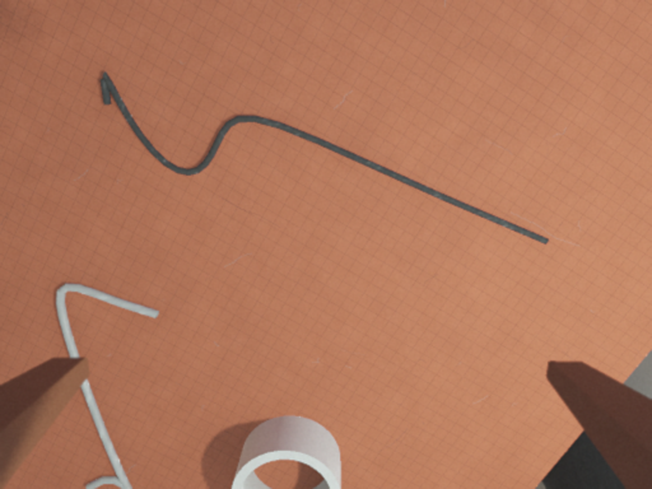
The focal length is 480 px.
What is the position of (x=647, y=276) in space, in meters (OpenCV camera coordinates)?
(0.267, 0.027, 0.399)

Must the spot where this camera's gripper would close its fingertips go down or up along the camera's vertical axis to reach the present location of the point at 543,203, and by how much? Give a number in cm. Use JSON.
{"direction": "up", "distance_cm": 6.1}

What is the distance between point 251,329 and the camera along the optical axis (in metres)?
0.416

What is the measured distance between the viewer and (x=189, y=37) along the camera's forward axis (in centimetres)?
35.9

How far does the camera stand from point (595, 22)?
35.2 centimetres

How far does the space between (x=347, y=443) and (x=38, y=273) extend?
1.011ft

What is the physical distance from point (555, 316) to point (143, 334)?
0.355 m

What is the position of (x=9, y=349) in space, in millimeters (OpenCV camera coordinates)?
(-279, 93, 424)

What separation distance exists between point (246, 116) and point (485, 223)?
20.8cm

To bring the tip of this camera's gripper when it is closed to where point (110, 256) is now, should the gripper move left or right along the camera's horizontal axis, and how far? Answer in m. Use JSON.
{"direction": "left", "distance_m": 0.178}

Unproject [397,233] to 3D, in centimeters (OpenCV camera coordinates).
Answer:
(5.9, -0.9, 39.3)

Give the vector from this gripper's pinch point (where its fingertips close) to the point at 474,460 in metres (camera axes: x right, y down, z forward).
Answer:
(0.139, 0.172, 0.337)

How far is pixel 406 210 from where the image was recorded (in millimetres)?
389

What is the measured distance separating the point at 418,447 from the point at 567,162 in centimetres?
28.0

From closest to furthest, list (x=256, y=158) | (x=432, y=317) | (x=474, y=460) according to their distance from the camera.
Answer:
(x=256, y=158) < (x=432, y=317) < (x=474, y=460)

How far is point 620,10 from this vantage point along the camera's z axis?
35.0 cm

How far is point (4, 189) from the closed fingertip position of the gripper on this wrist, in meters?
0.388

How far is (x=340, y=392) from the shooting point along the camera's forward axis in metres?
0.430

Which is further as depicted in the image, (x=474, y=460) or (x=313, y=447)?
(x=474, y=460)

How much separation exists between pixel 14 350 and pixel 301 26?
1.207 ft

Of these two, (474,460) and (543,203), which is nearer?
(543,203)

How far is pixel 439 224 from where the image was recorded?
1.283 ft

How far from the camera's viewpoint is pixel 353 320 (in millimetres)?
413

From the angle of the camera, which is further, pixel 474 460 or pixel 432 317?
pixel 474 460

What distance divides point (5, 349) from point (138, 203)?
0.604ft

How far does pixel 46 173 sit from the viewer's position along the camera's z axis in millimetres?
385

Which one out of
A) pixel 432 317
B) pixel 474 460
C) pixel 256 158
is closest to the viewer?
pixel 256 158
